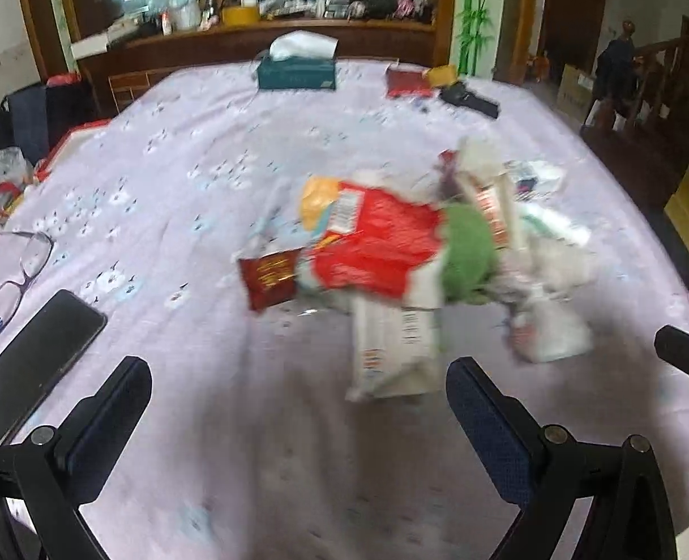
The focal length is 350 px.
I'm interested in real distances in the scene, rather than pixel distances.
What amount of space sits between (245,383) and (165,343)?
0.236 ft

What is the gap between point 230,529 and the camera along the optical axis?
14.9 centimetres

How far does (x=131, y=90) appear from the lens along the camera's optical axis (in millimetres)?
881

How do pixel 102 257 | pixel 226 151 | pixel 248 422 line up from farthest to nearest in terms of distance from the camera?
pixel 226 151 > pixel 102 257 > pixel 248 422

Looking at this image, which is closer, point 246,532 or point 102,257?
point 246,532

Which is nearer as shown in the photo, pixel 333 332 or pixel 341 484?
pixel 341 484

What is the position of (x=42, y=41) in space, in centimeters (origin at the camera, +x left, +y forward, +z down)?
(112.7, 69.7, -91.4)

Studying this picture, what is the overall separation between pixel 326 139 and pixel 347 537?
1.410ft

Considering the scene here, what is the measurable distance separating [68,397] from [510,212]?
14.64 inches

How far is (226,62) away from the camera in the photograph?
808 mm

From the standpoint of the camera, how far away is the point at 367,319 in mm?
225

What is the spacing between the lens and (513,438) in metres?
0.069

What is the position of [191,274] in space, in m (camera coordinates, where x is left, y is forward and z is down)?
(0.129, 0.273, -0.004)

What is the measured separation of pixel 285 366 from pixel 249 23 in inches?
36.17

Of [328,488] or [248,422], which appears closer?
[328,488]

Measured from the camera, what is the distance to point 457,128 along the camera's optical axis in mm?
481

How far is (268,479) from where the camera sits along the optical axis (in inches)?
6.84

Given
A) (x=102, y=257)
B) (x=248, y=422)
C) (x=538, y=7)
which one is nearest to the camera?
(x=248, y=422)

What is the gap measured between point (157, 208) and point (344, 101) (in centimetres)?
36.1

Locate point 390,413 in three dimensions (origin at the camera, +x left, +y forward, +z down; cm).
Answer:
(-3.0, 20.7, 8.4)

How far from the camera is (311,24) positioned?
735mm

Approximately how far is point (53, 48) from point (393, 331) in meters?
1.579

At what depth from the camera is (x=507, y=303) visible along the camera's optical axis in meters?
0.269
